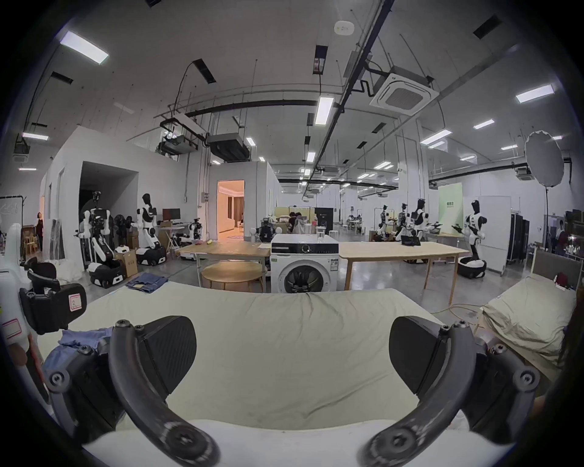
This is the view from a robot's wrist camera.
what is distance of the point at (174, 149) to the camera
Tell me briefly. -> Around 4.56 m.
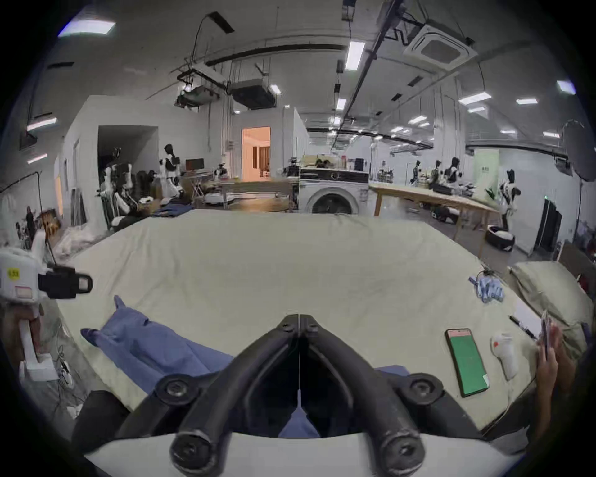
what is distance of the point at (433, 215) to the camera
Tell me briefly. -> Around 3.36 m.
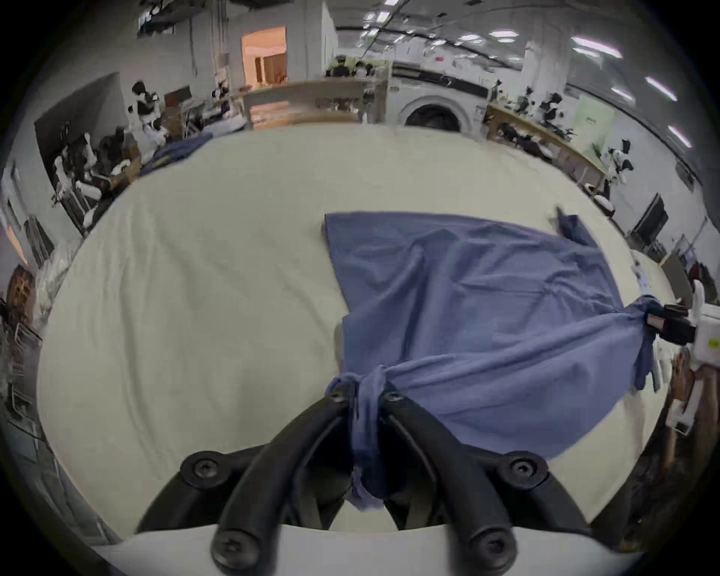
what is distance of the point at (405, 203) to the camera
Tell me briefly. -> Around 0.30 m.
